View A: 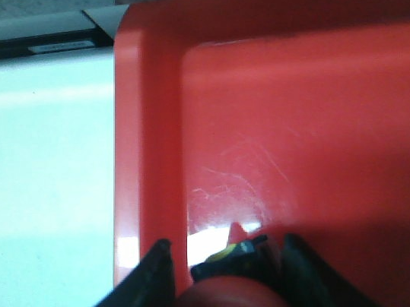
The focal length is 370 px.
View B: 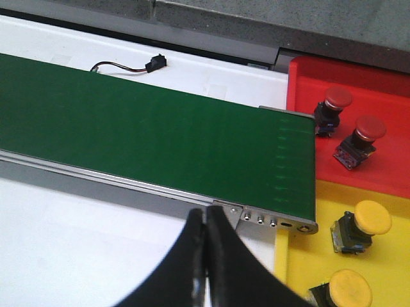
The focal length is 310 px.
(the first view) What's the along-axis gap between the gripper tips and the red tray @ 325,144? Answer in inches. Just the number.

3.0

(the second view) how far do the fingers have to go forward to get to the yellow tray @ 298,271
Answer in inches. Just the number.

7.8

